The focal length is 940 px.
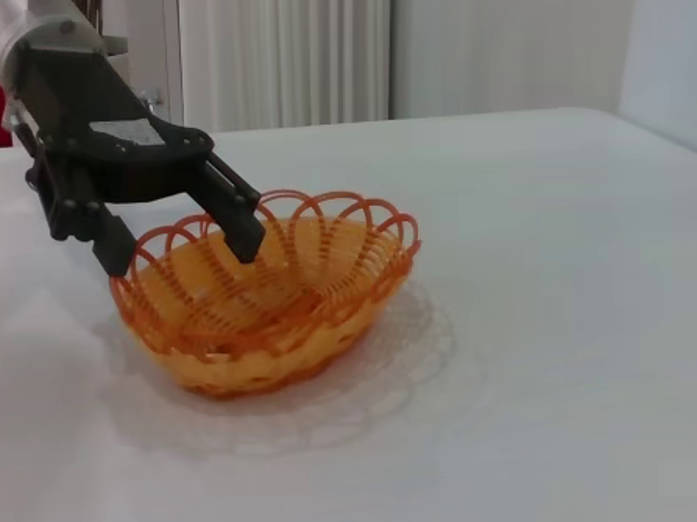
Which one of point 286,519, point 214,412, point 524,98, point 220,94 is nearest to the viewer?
point 286,519

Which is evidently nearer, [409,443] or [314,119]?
[409,443]

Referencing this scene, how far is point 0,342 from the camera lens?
46.8 centimetres

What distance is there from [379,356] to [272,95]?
124.4cm

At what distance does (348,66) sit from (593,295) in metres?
1.167

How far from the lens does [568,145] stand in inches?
30.89

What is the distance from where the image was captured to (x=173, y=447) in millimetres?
387

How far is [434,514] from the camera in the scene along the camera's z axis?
0.351 meters

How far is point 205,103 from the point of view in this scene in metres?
1.658

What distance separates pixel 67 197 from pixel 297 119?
127.7cm

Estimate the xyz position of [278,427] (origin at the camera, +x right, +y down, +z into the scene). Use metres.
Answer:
(-0.030, 0.070, 0.401)

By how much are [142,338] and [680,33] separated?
0.563m

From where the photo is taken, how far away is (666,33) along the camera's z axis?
0.796 metres

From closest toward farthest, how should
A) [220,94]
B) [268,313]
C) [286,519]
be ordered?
[286,519], [268,313], [220,94]

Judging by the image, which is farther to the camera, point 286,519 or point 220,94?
point 220,94

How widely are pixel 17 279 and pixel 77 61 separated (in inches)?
5.34

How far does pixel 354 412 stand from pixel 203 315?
0.360 ft

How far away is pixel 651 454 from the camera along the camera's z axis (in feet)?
1.269

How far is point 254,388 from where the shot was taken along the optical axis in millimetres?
428

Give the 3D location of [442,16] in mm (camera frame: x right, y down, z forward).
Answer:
(140, -366, 1406)

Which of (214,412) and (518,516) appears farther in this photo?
(214,412)

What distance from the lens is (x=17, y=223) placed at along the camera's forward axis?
0.615 metres

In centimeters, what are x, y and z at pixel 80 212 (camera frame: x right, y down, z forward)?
(-11.7, -2.1, 40.9)
